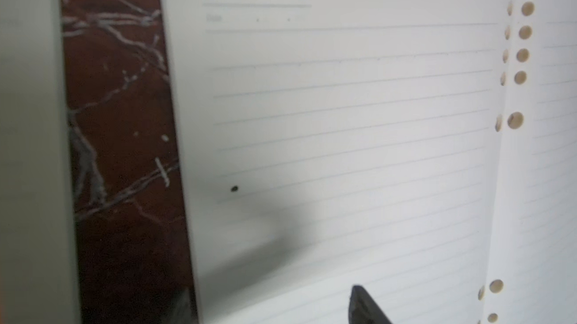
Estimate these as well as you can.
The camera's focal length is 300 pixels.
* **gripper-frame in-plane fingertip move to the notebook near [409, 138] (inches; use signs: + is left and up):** -2.3, 1.2
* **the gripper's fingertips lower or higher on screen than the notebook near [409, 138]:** lower
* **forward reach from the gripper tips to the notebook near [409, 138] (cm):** 4.7
